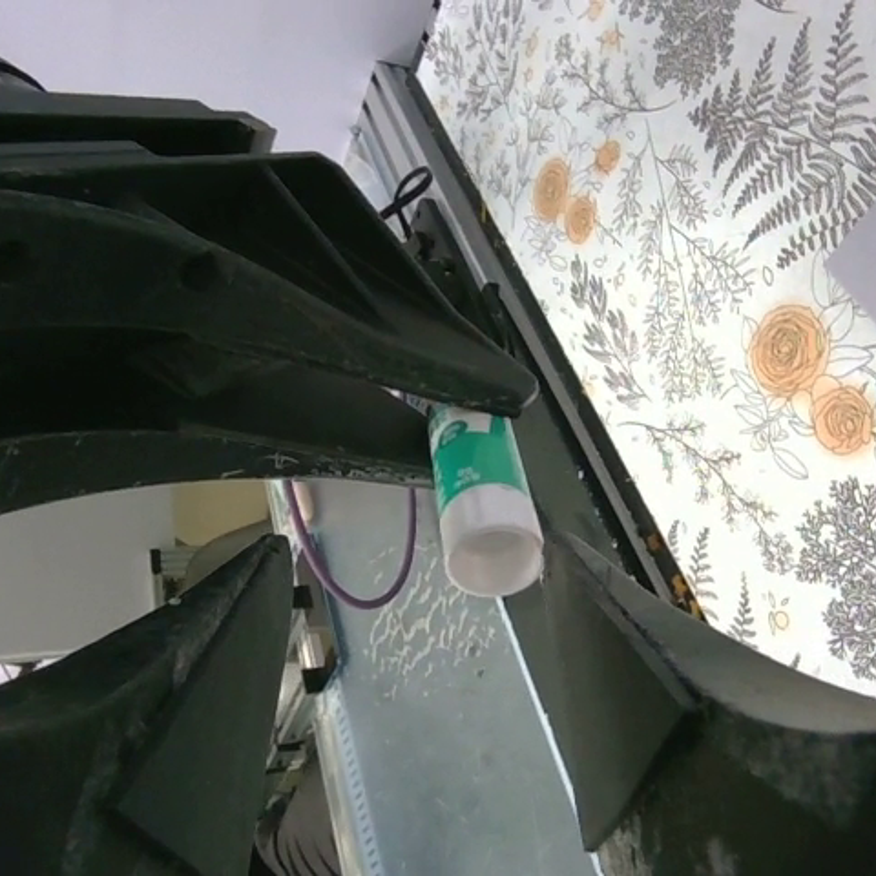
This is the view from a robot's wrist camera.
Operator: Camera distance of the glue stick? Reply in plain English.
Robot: Looks like 14.8 cm.
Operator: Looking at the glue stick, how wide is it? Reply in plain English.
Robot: It measures about 1.8 cm.
